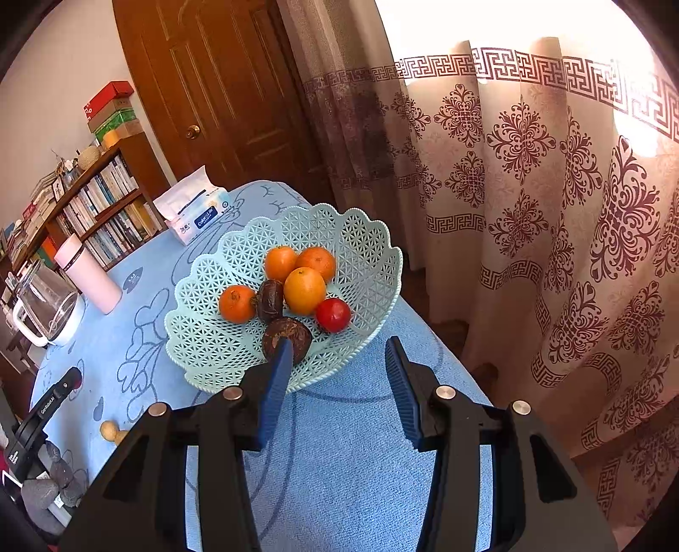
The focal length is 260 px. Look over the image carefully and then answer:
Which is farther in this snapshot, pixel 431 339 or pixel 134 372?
pixel 134 372

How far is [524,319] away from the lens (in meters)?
0.484

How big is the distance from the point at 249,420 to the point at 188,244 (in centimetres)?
43.6

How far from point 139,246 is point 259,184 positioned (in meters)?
1.078

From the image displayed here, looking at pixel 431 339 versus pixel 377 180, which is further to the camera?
pixel 377 180

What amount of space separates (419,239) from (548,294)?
0.668 m

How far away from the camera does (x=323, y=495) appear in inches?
4.72

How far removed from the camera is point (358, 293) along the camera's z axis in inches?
9.15

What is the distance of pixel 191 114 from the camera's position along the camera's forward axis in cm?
92.6

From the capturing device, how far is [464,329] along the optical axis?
2.666 ft

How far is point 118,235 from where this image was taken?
102.7 centimetres

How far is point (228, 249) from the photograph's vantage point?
0.899 feet

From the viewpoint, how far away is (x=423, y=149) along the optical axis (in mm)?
506

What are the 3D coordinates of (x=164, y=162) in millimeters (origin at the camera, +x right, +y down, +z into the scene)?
(-883, -594, 1031)

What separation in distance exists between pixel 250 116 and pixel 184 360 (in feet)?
4.039

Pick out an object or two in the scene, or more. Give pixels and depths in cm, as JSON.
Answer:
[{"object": "mint lattice fruit basket", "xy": [352, 238], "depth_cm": 25.8}, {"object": "patterned curtain", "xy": [551, 191], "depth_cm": 30.8}]

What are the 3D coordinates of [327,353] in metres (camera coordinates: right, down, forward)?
(-0.007, 0.059, 0.198)

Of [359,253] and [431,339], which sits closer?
[431,339]
